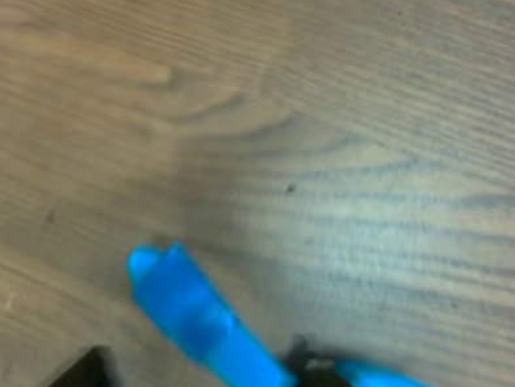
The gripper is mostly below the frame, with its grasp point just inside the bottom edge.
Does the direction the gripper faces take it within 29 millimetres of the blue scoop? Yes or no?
No.
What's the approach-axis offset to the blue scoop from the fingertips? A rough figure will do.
Approx. 103 millimetres.
